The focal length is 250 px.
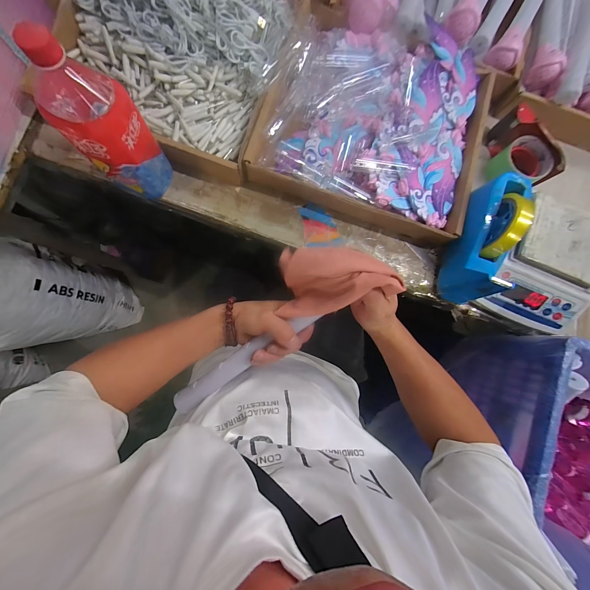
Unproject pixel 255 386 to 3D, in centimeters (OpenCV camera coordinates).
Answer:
(-5.3, 12.2, 33.9)

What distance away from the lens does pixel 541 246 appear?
0.416 metres

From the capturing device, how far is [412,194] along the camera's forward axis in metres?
0.432

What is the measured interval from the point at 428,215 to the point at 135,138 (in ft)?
1.476

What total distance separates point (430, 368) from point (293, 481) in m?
0.218

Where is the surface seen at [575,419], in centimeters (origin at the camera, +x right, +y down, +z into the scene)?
(63.7, 28.4, 57.7)

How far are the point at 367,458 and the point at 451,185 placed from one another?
1.522 ft

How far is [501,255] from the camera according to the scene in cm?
40.1

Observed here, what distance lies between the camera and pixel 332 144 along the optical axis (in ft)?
1.433

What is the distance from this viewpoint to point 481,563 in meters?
0.188

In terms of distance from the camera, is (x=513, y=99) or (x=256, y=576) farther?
(x=513, y=99)

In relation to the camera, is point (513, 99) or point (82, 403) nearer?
point (82, 403)

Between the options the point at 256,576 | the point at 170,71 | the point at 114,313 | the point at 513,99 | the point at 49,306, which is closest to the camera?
the point at 256,576

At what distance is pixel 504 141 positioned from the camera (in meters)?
0.492

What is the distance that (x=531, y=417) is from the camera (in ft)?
1.288

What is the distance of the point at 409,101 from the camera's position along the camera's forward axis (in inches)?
16.99

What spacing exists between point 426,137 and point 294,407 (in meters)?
0.487

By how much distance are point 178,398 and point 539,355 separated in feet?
1.902

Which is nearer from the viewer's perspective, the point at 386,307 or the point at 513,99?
the point at 386,307

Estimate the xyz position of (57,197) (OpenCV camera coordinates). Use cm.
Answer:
(-56.7, -23.2, 60.6)

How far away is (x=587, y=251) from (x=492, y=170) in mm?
218

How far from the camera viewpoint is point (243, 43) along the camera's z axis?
1.400 ft

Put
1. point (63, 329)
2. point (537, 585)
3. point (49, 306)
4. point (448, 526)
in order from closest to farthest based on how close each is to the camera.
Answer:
point (537, 585)
point (448, 526)
point (49, 306)
point (63, 329)
